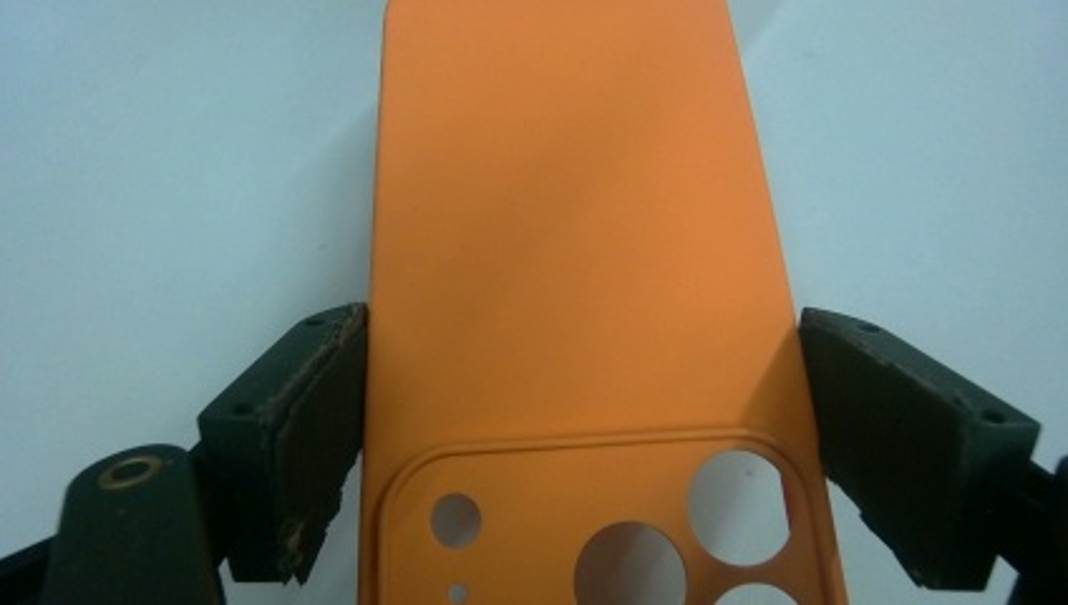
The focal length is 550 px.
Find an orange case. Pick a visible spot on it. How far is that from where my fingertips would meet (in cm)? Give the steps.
Where the fingertips would meet: at (580, 339), depth ≈ 11.4 cm
Orange case: at (588, 351), depth ≈ 8.3 cm
Forward = object depth - fingertip depth = 8.3 - 11.4 = -3.1 cm
Right of the fingertips ≈ -0.1 cm
Down from the fingertips ≈ 0.0 cm
Distance = sqrt(forward^2 + right^2 + down^2) = sqrt((-3.1)^2 + (-0.1)^2 + 0.0^2) = 3.1 cm
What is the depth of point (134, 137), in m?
0.169
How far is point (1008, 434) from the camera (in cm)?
5.6
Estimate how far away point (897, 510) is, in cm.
6.7
